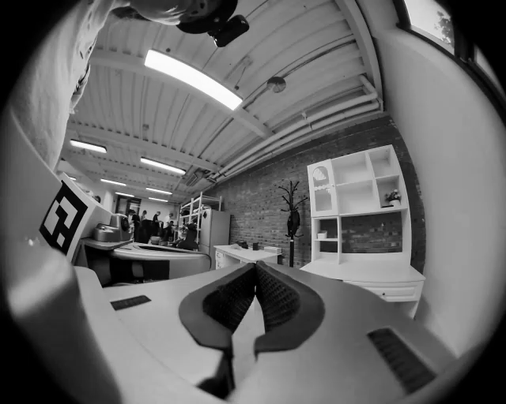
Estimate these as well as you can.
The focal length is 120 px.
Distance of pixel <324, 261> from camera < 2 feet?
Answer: Nope.
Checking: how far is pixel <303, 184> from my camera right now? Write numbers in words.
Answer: Six feet.
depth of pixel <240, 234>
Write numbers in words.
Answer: Nine feet.
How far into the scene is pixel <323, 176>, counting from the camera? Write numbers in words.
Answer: Four feet.
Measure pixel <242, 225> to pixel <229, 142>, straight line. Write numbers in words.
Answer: Six feet.
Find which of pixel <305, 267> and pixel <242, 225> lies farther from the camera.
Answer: Pixel <242, 225>.
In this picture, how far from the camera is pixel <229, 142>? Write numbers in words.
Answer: Eight feet.
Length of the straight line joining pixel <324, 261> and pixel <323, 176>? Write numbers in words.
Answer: Three feet.
